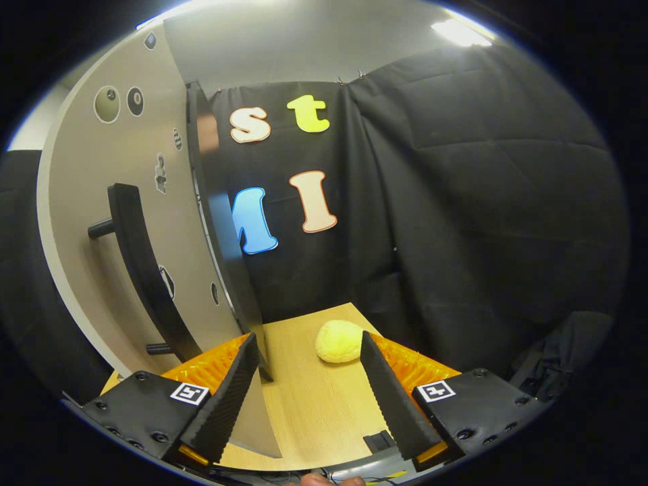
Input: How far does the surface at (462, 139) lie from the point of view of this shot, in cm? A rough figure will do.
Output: Roughly 62 cm.
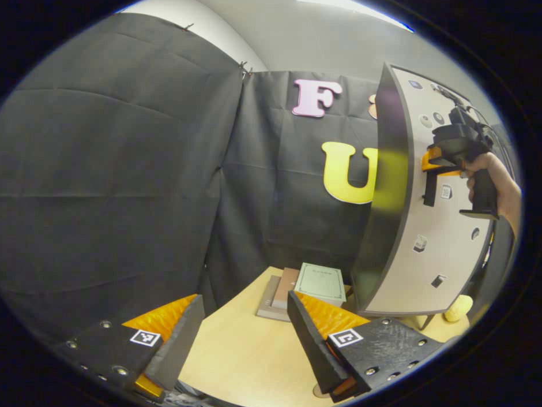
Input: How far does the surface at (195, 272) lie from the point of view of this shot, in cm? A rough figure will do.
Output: Roughly 82 cm.
